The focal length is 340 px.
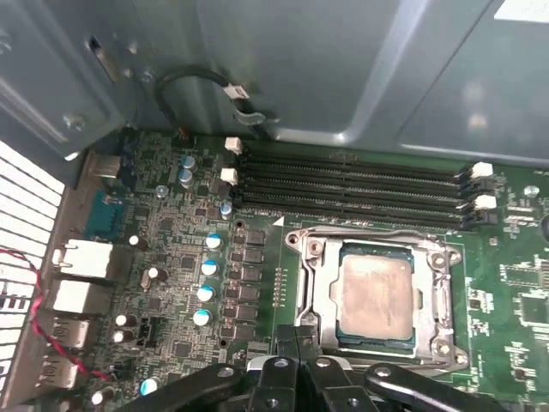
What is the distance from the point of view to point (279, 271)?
19.2cm

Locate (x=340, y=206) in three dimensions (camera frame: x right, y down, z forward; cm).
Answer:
(4.0, -0.2, 20.4)

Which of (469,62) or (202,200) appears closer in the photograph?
(469,62)

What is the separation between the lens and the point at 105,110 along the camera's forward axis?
152 mm

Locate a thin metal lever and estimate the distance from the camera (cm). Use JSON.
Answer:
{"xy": [377, 233], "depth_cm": 19.6}

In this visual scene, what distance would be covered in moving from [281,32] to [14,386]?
0.188m

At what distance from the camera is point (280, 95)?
184 millimetres

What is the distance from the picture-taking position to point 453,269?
0.195 metres

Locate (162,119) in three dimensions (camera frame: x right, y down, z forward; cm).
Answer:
(-6.6, -5.4, 20.5)

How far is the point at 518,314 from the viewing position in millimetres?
188

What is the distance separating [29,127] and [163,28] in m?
0.068

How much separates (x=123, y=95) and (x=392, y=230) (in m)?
0.162

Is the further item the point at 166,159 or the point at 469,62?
the point at 166,159

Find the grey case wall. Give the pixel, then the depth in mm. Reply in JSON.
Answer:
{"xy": [344, 69], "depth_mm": 160}

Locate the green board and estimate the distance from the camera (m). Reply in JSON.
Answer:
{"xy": [171, 257], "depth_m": 0.194}

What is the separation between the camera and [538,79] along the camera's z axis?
14.8cm

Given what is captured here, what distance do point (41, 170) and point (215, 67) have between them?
92 millimetres

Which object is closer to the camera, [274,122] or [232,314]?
[232,314]

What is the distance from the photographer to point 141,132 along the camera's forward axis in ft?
0.715

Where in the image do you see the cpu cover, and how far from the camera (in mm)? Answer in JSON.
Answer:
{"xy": [319, 287], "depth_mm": 185}

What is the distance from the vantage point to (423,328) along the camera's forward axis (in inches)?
7.03
